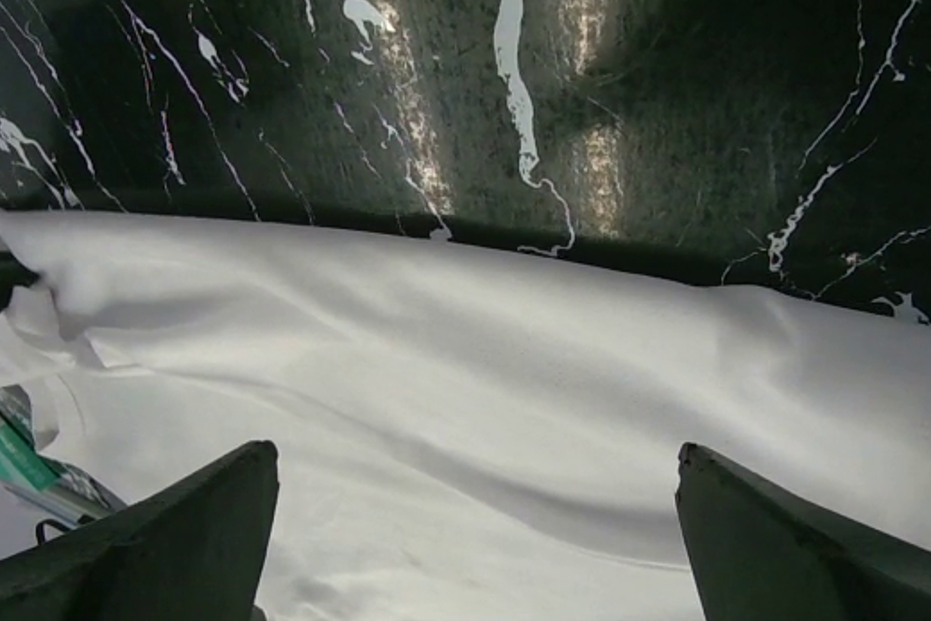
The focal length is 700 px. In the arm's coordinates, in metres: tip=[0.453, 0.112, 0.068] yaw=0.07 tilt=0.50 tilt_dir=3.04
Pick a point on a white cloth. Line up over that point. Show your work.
White cloth: pixel (480, 412)
Spot straight below the gripper: (572, 311)
Gap right in the picture ≈ -0.028 m
Gap up in the picture ≈ -0.057 m
Picture right, in the arm's axes = (cos(yaw), sin(yaw)) = (cos(0.07), sin(0.07)) = (0.998, 0.070)
Picture up, in the arm's axes = (-sin(yaw), cos(yaw)) = (-0.070, 0.998)
Move = gap right · picture right + gap up · picture up = -0.028 · (0.998, 0.070) + (-0.057) · (-0.070, 0.998) = (-0.024, -0.059) m
Goal = tip + move = (0.453, 0.112) + (-0.024, -0.059) = (0.429, 0.053) m
Length of the move = √((-0.024)² + (-0.059)²) = 0.064 m
Already lined up (within 0.02 m)? 0.064 ≥ 0.02, so no
